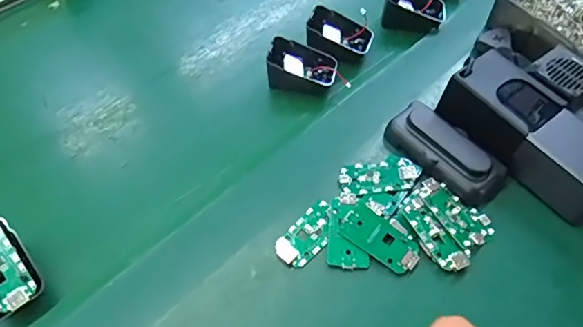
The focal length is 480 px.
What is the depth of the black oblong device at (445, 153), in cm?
42.7
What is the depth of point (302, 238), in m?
0.385
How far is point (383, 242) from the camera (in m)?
0.381
